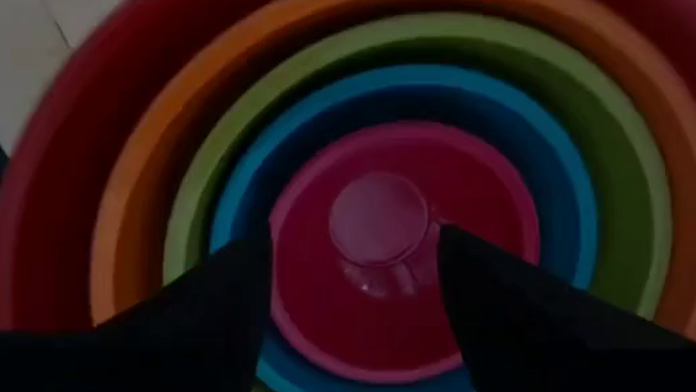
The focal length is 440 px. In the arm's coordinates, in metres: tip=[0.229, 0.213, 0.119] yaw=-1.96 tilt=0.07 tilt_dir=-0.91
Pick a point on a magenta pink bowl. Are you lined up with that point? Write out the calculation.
Magenta pink bowl: at (378, 220)
Spot straight below the gripper: (335, 159)
Error right in the image ≈ 0.021 m
Error up in the image ≈ -0.033 m
Image right, in the arm's axes = (cos(yaw), sin(yaw)) = (cos(-1.96), sin(-1.96)) = (-0.379, -0.925)
Image up, in the arm's axes = (-sin(yaw), cos(yaw)) = (0.925, -0.379)
Move = error right × image right + error up × image up = 0.021 × (-0.379, -0.925) + (-0.033) × (0.925, -0.379) = (-0.038, -0.007) m
Target = tip + move = (0.229, 0.213) + (-0.038, -0.007) = (0.191, 0.206) m
Distance to move = √((-0.038)² + (-0.007)²) = 0.039 m
Lined up (within 0.02 m)? 0.039 ≥ 0.02, so no
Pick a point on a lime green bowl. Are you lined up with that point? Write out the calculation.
Lime green bowl: at (418, 42)
Spot straight below the gripper: (335, 159)
Error right in the image ≈ 0.025 m
Error up in the image ≈ 0.045 m
Image right, in the arm's axes = (cos(yaw), sin(yaw)) = (cos(-1.96), sin(-1.96)) = (-0.379, -0.925)
Image up, in the arm's axes = (-sin(yaw), cos(yaw)) = (0.925, -0.379)
Move = error right × image right + error up × image up = 0.025 × (-0.379, -0.925) + 0.045 × (0.925, -0.379) = (0.032, -0.040) m
Target = tip + move = (0.229, 0.213) + (0.032, -0.040) = (0.261, 0.173) m
Distance to move = √(0.032² + (-0.040)²) = 0.051 m
Lined up (within 0.02 m)? 0.051 ≥ 0.02, so no
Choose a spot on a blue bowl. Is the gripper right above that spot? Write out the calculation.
Blue bowl: at (418, 90)
Spot straight below the gripper: (335, 159)
Error right in the image ≈ 0.029 m
Error up in the image ≈ 0.028 m
Image right, in the arm's axes = (cos(yaw), sin(yaw)) = (cos(-1.96), sin(-1.96)) = (-0.379, -0.925)
Image up, in the arm's axes = (-sin(yaw), cos(yaw)) = (0.925, -0.379)
Move = error right × image right + error up × image up = 0.029 × (-0.379, -0.925) + 0.028 × (0.925, -0.379) = (0.015, -0.037) m
Target = tip + move = (0.229, 0.213) + (0.015, -0.037) = (0.244, 0.176) m
Distance to move = √(0.015² + (-0.037)²) = 0.040 m
Lined up (within 0.02 m)? 0.040 ≥ 0.02, so no
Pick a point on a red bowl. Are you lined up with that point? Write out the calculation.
Red bowl: at (43, 174)
Spot straight below the gripper: (335, 159)
Error right in the image ≈ -0.090 m
Error up in the image ≈ 0.008 m, after correcting for the viewing angle (in raw pixels, the point is below the landing spot)
Image right, in the arm's axes = (cos(yaw), sin(yaw)) = (cos(-1.96), sin(-1.96)) = (-0.379, -0.925)
Image up, in the arm's axes = (-sin(yaw), cos(yaw)) = (0.925, -0.379)
Move = error right × image right + error up × image up = -0.090 × (-0.379, -0.925) + 0.008 × (0.925, -0.379) = (0.042, 0.080) m
Target = tip + move = (0.229, 0.213) + (0.042, 0.080) = (0.271, 0.293) m
Distance to move = √(0.042² + 0.080²) = 0.090 m
Lined up (within 0.02 m)? 0.090 ≥ 0.02, so no
